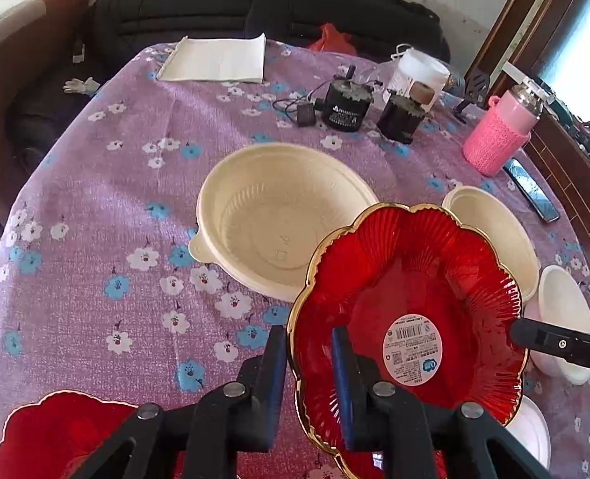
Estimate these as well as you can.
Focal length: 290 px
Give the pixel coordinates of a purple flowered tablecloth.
[103, 225]
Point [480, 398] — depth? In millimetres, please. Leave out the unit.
133
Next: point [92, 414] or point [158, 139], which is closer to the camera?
point [92, 414]
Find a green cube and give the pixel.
can't see any green cube
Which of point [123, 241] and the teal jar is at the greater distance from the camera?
not visible
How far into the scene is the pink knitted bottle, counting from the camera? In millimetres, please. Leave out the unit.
348
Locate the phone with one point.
[533, 192]
